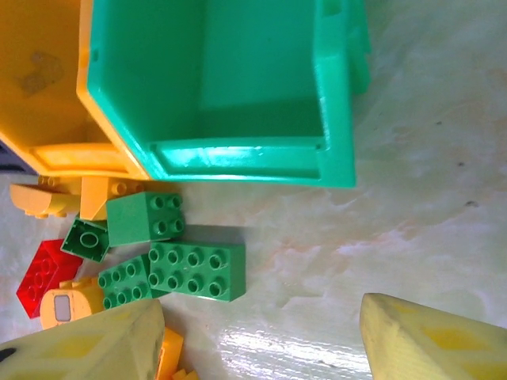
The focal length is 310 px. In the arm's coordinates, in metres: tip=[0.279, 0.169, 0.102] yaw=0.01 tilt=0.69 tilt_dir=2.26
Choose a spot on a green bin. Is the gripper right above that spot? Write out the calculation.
Green bin: at (238, 153)
Spot straight below the gripper: (336, 265)
Offset right in the picture ~ -0.033 m
Offset up in the picture ~ 0.060 m
Picture right, in the arm's axes = (cos(yaw), sin(yaw)) = (cos(0.01), sin(0.01)) = (1.000, 0.010)
Picture up, in the arm's axes = (-sin(yaw), cos(yaw)) = (-0.010, 1.000)
Move = offset right * picture right + offset up * picture up = -0.033 * (1.000, 0.010) + 0.060 * (-0.010, 1.000) = (-0.034, 0.060) m
Target = tip + move = (0.279, 0.169) + (-0.034, 0.060) = (0.245, 0.229) m
Length of the move = sqrt((-0.034)**2 + 0.060**2) = 0.069 m
Lined up (within 0.02 m)? 0.069 >= 0.02, so no
